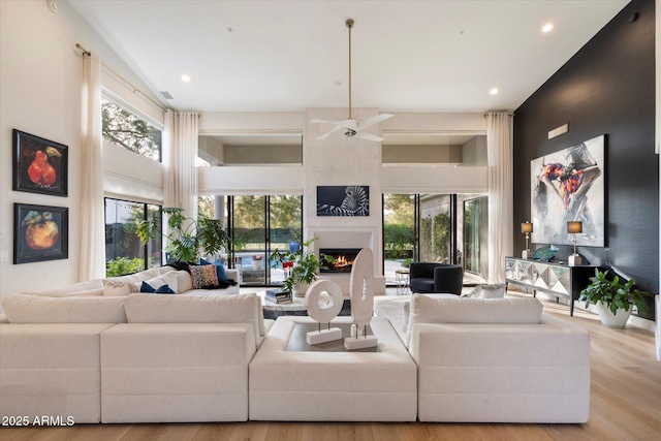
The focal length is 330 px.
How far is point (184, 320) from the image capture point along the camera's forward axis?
232 cm

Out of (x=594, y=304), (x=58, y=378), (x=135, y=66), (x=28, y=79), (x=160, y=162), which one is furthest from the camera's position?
(x=160, y=162)

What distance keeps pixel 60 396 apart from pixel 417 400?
2.35 meters

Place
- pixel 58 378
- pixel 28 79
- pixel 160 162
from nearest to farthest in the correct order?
pixel 58 378
pixel 28 79
pixel 160 162

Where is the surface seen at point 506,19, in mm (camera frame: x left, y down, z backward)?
(-2420, -2768, -4520)

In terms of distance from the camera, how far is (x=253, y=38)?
489 cm

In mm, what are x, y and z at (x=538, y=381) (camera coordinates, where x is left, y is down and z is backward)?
(-1366, 1057, -2158)

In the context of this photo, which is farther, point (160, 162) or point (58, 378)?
point (160, 162)

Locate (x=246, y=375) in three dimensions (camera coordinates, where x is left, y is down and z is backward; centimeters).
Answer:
(56, 102, -217)

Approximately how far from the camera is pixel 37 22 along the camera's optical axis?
12.8 feet

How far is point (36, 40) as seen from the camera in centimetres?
388

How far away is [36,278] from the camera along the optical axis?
383 centimetres

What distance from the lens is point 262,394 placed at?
2.18 m

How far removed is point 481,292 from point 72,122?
542 centimetres

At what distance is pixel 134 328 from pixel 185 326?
325 mm

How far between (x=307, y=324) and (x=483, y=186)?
19.2 ft

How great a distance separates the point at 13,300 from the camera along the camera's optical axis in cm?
233

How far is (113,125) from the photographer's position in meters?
5.43

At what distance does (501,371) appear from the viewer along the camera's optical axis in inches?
84.8

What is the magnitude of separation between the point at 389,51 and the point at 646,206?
4.07 metres

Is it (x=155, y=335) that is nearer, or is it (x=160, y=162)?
(x=155, y=335)

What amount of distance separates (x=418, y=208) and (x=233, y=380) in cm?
613

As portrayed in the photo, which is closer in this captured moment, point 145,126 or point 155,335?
point 155,335
